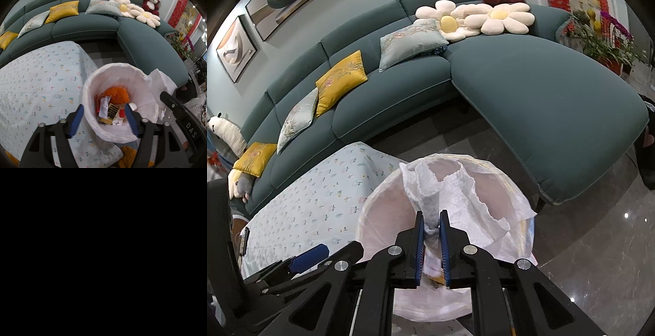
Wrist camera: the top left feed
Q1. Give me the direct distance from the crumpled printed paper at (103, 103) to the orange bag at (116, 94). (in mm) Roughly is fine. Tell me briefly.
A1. About 83 millimetres, straight-line.

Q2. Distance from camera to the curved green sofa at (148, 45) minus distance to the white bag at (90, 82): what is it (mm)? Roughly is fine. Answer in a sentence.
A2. The curved green sofa at (148, 45) sits 283 millimetres further back.

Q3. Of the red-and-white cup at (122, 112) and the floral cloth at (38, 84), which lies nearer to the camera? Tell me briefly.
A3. The floral cloth, it seems.

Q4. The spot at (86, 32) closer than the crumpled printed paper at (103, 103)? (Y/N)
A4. N

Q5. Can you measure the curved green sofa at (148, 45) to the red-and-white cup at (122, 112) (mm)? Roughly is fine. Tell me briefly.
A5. 532 millimetres

